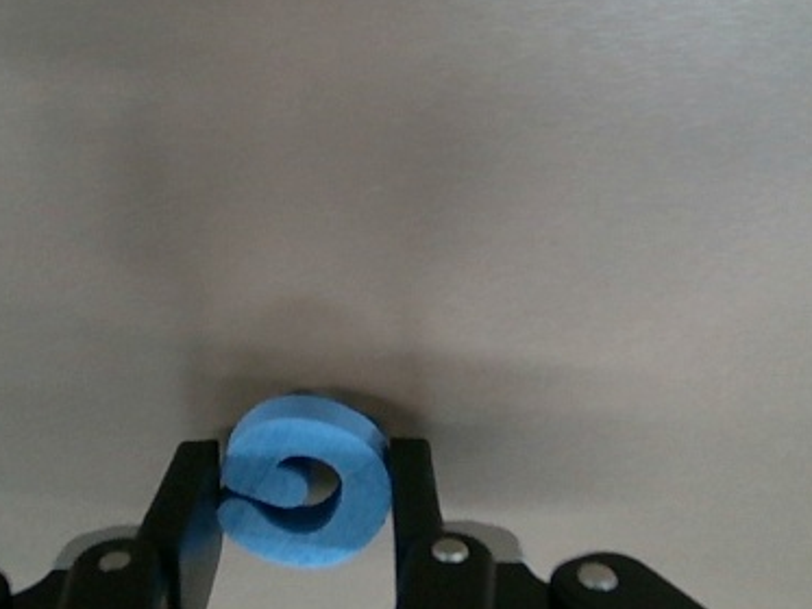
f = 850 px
- object width the blue letter: 3.1 cm
- estimated depth of the blue letter: 15.1 cm
